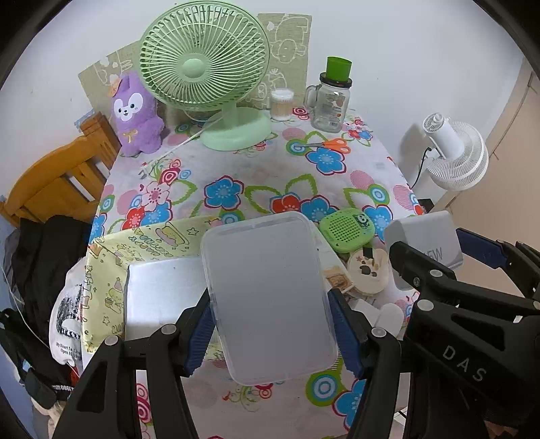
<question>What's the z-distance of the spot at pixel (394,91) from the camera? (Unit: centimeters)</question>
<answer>I'd say 46.1 cm.</answer>
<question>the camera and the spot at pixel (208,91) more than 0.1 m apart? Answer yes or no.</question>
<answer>Yes.</answer>
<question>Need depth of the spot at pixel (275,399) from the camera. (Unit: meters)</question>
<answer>I'd estimate 0.214 m.</answer>
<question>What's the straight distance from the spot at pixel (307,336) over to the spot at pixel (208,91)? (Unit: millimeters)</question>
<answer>~344 mm</answer>
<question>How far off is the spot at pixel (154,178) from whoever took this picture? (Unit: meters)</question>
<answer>Around 0.390 m.</answer>
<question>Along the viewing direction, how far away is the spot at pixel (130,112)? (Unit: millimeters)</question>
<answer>Roughly 330 mm.</answer>
